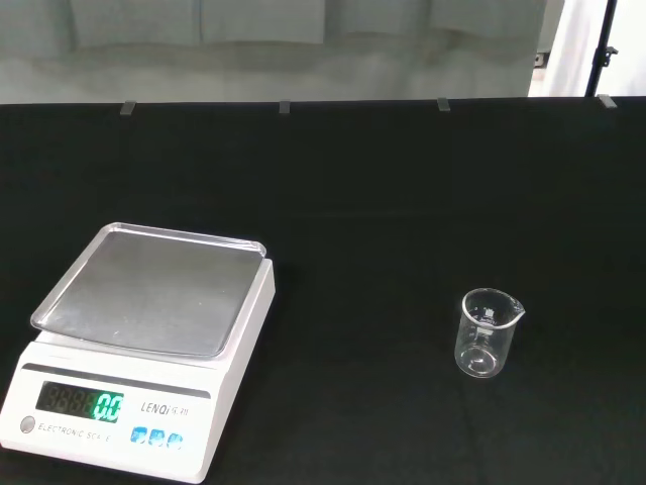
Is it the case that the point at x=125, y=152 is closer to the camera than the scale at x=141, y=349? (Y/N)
N
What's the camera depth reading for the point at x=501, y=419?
0.579 meters
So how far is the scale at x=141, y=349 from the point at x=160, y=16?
0.706 meters
